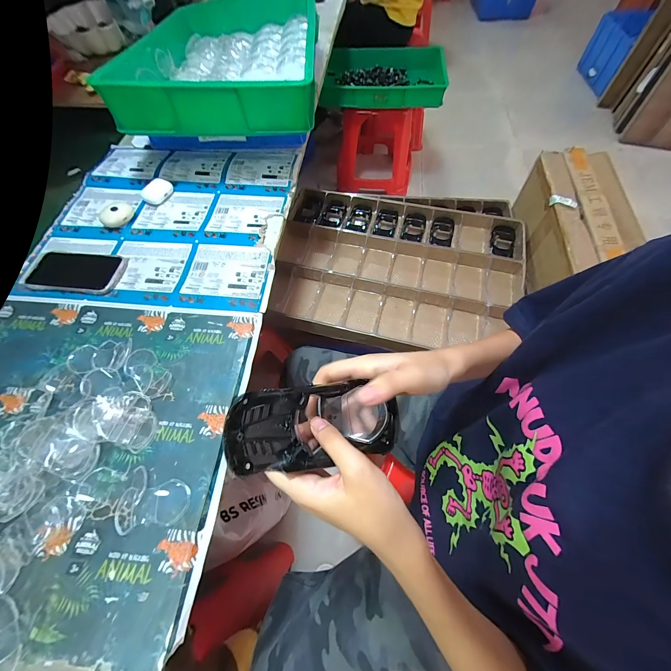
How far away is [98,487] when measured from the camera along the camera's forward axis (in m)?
0.344

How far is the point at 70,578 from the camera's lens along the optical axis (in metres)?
0.305

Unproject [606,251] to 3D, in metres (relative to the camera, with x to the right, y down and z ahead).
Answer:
(0.576, -0.179, 0.606)

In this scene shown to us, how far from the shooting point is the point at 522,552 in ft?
0.782

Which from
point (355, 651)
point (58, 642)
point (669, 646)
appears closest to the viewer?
point (669, 646)

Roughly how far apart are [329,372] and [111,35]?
1.043m

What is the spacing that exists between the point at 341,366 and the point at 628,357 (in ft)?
0.683

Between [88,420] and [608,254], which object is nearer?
[88,420]

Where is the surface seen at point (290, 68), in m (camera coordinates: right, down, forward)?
(-0.098, -0.580, 0.621)

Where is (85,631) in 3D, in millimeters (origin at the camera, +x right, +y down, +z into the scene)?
(-251, 297, 287)

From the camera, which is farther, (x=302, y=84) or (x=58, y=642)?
(x=302, y=84)

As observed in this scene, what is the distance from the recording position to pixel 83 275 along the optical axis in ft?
1.605

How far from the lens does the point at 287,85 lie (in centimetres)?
44.0

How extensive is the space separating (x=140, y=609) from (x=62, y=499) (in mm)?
153

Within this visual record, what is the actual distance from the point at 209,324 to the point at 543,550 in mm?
460

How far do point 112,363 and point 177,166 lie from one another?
44.9 centimetres

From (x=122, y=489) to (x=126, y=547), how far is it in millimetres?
61

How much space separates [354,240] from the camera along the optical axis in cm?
80.7

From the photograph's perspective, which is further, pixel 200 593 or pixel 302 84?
pixel 200 593

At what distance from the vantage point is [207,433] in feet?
1.217

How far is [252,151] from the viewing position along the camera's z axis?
2.067 ft

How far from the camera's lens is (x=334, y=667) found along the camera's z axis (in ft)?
1.341

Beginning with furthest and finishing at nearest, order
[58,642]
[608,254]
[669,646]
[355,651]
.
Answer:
[608,254] → [355,651] → [58,642] → [669,646]
